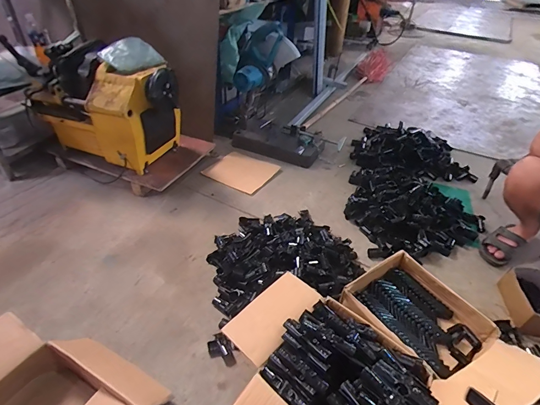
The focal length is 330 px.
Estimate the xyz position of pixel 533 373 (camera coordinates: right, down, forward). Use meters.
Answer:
(0.598, 0.387, 0.757)

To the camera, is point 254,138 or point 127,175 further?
point 254,138

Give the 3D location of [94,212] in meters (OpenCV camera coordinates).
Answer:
(-0.673, 0.037, 1.280)

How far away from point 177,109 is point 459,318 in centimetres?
126.7

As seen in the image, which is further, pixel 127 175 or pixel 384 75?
pixel 384 75

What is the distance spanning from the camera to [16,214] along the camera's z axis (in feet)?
4.14

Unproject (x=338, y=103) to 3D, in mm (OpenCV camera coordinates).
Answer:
(464, -673, 2265)

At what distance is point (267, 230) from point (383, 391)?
2.118ft

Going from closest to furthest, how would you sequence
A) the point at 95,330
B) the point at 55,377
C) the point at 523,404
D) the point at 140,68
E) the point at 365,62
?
1. the point at 523,404
2. the point at 55,377
3. the point at 95,330
4. the point at 140,68
5. the point at 365,62

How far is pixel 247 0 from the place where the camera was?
1731 millimetres

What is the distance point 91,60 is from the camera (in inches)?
49.57

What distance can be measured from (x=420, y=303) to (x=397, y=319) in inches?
3.87

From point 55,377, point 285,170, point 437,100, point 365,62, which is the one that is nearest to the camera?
point 55,377

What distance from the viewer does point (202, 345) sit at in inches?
37.06

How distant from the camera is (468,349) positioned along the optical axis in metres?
0.92

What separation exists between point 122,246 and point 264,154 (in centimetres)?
81.5

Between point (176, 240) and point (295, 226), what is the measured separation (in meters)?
0.44

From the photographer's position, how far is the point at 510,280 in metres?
1.08

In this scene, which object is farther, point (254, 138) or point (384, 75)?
point (384, 75)

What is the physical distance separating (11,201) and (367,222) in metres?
1.42

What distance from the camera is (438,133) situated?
1.99 metres

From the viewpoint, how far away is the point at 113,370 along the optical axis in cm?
80.7

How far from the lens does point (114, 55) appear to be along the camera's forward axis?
123.1 centimetres
